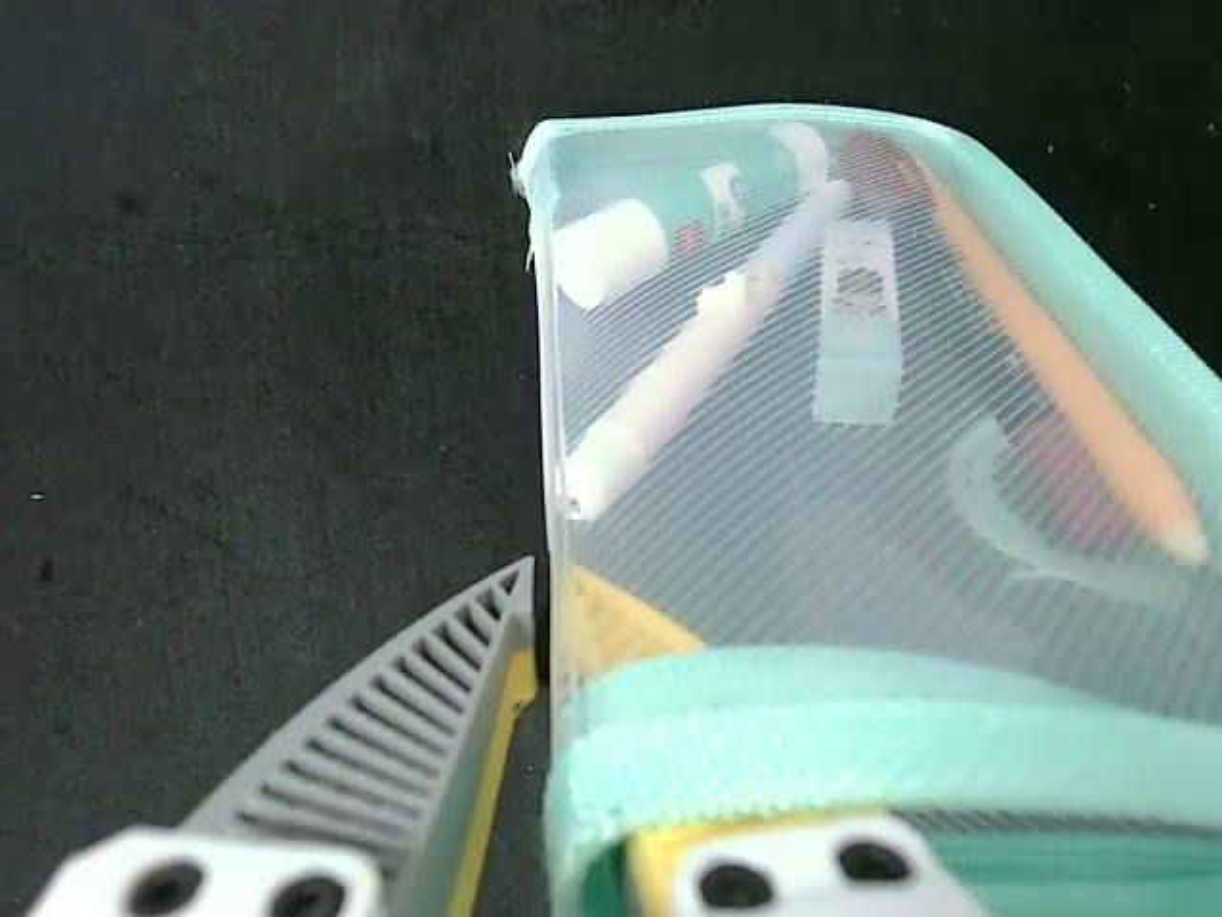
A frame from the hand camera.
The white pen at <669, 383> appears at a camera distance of 9 in.
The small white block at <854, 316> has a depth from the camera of 9 in.
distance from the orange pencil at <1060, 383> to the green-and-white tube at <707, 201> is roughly 4 in
